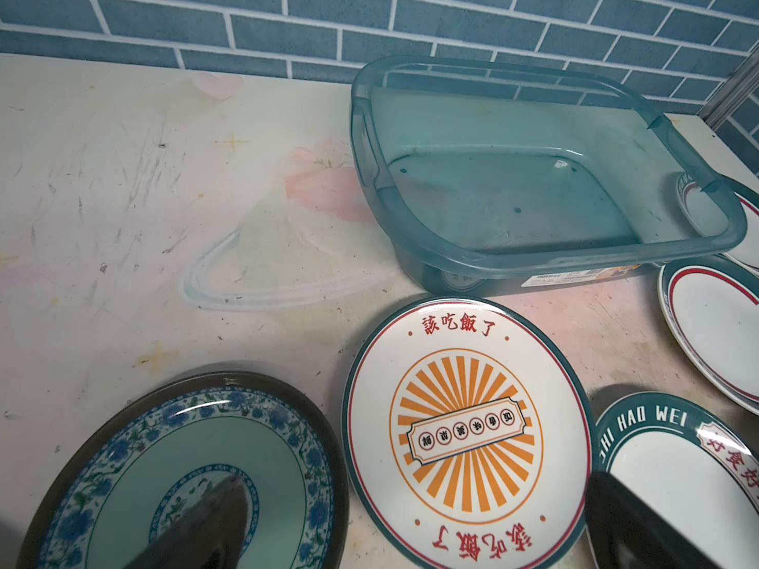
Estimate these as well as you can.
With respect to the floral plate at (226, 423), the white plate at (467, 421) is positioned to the right in the frame.
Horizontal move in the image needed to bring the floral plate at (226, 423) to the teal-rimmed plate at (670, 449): right.
